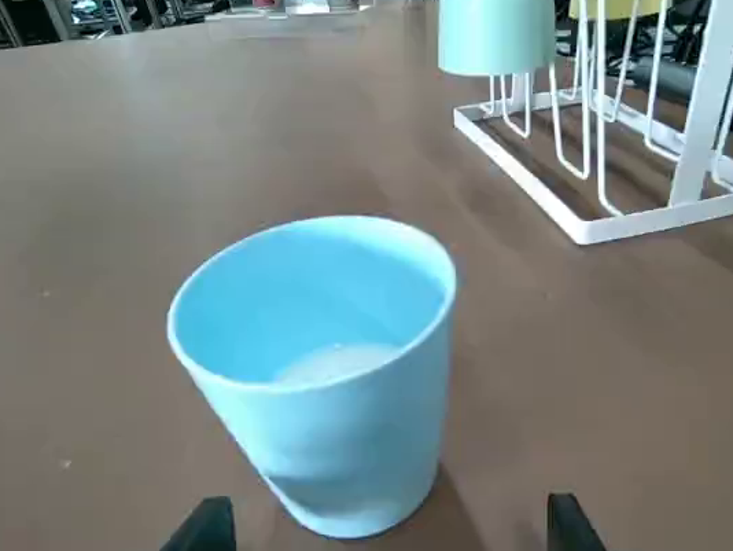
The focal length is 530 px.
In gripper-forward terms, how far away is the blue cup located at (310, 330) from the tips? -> Approximately 3cm.
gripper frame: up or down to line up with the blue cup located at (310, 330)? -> Up.
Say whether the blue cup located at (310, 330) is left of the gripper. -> yes
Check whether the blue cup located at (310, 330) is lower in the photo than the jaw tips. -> No.
